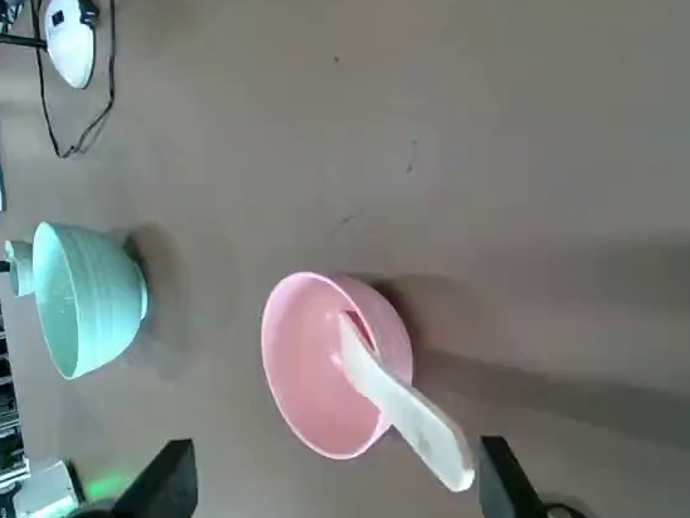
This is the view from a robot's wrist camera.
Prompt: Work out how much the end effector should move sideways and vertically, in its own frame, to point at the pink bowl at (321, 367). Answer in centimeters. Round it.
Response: Left by 3 cm, down by 4 cm

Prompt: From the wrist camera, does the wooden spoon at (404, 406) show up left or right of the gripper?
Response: Right

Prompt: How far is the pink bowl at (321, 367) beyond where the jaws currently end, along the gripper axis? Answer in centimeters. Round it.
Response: 20 cm

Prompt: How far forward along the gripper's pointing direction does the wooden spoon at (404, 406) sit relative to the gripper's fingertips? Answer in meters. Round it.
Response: 0.06 m

